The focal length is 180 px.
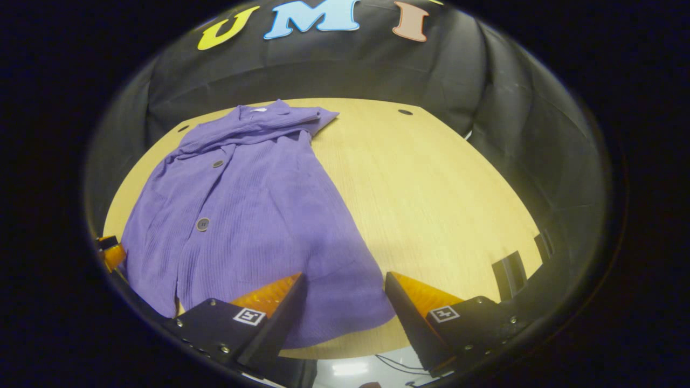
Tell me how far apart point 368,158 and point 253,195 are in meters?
0.190

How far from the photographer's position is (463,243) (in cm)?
18.0

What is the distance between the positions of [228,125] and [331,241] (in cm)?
33.5

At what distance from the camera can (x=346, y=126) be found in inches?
14.29

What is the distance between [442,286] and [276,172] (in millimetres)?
260

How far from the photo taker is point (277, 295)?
0.095 meters

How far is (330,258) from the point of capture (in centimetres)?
15.1

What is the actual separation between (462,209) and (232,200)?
1.053 ft

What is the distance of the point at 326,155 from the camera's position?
27.8cm

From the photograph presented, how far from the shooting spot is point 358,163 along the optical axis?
0.269m

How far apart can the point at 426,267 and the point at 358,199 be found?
12.4 centimetres

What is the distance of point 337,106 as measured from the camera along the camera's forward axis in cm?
46.9

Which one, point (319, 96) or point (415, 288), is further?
point (319, 96)

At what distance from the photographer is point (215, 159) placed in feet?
0.797

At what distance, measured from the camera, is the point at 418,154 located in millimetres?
305

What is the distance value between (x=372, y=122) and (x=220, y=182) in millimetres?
371

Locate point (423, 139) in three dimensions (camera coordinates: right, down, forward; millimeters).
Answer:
(181, -155, 354)

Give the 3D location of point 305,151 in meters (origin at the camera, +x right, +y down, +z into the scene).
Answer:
(-0.063, -0.082, 0.255)

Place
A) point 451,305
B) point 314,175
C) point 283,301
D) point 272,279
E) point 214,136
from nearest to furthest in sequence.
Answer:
point 451,305
point 283,301
point 272,279
point 314,175
point 214,136

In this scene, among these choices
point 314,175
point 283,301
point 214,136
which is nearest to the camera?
point 283,301

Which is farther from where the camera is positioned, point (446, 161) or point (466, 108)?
point (466, 108)

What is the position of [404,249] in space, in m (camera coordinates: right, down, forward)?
(0.063, 0.064, 0.173)

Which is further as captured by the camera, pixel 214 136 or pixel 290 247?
pixel 214 136
